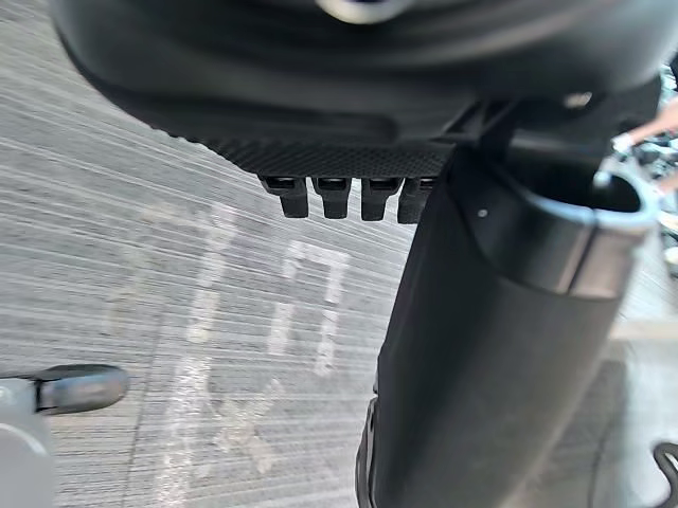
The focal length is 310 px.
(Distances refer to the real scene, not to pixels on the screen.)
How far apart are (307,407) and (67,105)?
0.705m

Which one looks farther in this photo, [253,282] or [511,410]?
[253,282]

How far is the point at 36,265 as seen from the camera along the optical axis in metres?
0.463

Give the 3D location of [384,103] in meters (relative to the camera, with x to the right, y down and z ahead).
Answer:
(0.004, -0.023, 0.045)

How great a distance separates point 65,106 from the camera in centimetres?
50.4

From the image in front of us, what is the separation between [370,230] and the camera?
2.855 ft

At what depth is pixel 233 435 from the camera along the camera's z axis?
601mm

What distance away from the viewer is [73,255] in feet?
1.609

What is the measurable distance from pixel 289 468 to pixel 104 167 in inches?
26.13

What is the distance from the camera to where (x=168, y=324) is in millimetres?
557

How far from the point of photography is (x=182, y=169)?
0.598 meters

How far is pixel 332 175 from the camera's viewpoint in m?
0.089

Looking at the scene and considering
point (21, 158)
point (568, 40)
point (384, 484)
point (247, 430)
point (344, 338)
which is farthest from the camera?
point (344, 338)

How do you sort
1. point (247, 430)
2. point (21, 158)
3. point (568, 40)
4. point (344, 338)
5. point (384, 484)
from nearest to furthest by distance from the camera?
point (568, 40)
point (384, 484)
point (21, 158)
point (247, 430)
point (344, 338)

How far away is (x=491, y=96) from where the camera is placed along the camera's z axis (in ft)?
0.144

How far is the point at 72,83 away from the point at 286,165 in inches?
26.72

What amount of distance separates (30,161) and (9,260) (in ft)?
0.503

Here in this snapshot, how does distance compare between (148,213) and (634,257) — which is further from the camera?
(148,213)

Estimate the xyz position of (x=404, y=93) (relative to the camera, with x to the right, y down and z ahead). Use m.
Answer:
(0.007, -0.024, 0.044)

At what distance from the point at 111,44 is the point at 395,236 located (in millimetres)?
903

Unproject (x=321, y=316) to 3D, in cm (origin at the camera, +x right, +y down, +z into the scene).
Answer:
(-7.6, 11.6, 74.7)

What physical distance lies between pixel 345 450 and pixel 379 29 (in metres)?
0.844

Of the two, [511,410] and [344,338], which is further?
[344,338]
